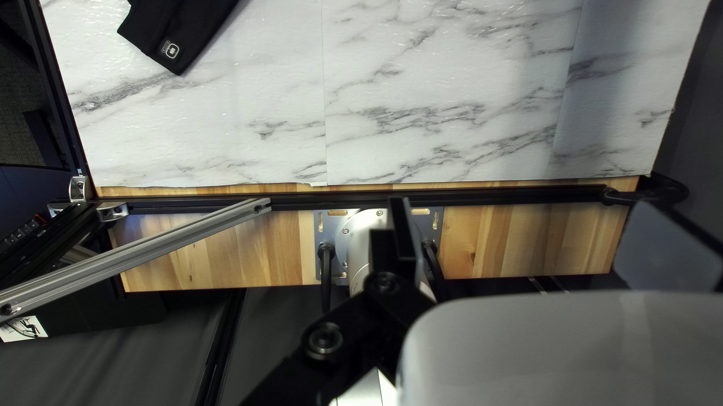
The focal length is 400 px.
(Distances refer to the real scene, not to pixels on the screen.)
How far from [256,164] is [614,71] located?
0.47 meters

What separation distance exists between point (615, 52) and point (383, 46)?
288mm

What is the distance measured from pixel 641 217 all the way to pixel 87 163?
1.915ft

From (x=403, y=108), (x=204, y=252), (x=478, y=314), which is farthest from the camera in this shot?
(x=204, y=252)

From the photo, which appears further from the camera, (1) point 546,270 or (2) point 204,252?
(1) point 546,270

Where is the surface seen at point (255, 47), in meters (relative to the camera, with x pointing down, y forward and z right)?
(-0.184, 0.463, -0.111)

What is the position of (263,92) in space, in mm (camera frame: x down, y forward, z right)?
(-138, 485, -105)

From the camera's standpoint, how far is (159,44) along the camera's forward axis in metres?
0.45

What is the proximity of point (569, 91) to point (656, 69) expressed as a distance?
11.0 centimetres

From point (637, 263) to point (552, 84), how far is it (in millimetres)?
430

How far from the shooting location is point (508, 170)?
54.8cm

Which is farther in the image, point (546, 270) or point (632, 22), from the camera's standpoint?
point (546, 270)

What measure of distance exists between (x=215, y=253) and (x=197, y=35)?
29.8 cm

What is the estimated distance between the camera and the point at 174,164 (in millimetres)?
517

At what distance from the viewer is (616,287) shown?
655 millimetres

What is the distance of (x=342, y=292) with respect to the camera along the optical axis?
621 millimetres

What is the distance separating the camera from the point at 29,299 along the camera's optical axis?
14.25 inches

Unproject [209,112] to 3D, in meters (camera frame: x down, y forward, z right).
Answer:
(-0.115, 0.491, -0.173)

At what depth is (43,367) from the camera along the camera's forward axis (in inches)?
34.28

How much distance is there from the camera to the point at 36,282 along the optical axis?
0.37 meters

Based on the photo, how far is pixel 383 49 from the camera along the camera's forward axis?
47.3cm

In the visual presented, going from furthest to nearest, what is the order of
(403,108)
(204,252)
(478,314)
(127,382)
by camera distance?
(127,382) > (204,252) > (403,108) > (478,314)

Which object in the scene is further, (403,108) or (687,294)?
(403,108)
